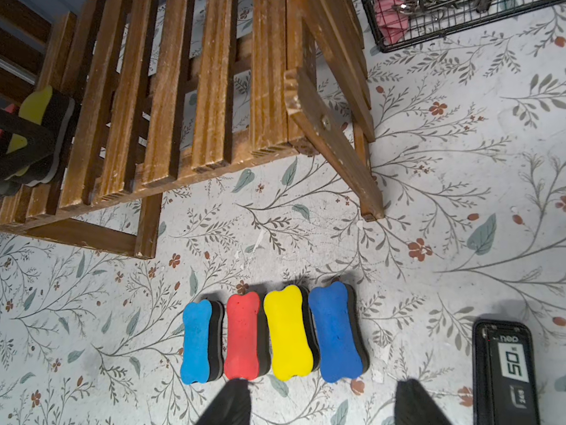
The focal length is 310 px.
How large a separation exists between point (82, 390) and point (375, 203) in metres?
0.407

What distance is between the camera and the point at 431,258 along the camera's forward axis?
24.7 cm

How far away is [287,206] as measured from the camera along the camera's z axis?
33.7 centimetres

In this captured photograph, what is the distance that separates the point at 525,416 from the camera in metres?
0.157

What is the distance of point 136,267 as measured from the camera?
426mm

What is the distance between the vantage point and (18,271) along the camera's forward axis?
56.0 cm

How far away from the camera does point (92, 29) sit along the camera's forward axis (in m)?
0.319

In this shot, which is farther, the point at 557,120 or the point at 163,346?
the point at 163,346

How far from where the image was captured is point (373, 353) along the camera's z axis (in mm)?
248

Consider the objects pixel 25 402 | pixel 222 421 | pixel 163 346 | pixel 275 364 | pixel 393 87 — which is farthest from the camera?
pixel 25 402

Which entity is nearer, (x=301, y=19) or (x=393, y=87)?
(x=301, y=19)

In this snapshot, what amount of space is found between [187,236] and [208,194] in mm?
53

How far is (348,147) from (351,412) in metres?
0.195

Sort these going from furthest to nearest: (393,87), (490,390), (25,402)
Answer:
(25,402) > (393,87) > (490,390)

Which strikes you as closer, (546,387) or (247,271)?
(546,387)

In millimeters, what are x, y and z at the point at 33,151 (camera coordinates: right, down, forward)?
(-166, -38, 238)

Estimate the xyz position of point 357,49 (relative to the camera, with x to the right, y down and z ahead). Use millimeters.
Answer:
(77, -152, 307)

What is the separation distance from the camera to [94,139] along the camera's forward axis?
0.257 metres

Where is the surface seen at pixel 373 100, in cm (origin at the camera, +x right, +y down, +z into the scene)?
(9.7, -11.0, 32.1)

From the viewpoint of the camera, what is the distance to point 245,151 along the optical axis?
18.5 cm

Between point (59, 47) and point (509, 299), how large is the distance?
0.455m

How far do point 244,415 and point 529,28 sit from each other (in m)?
0.358

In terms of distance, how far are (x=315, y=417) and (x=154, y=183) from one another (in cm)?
21.3
